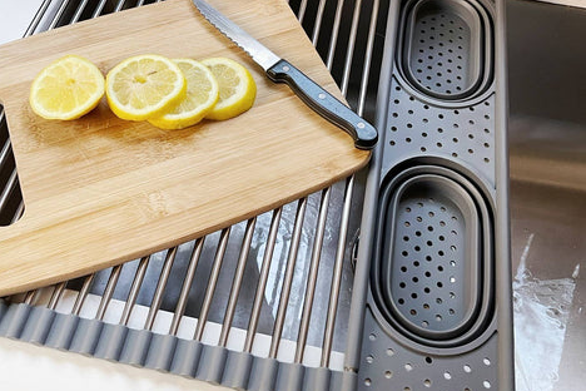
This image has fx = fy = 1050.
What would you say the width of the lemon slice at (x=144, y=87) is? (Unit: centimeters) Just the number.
6.2

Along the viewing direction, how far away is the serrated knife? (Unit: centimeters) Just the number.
84.3

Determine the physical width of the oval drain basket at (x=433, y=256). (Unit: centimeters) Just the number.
8.8

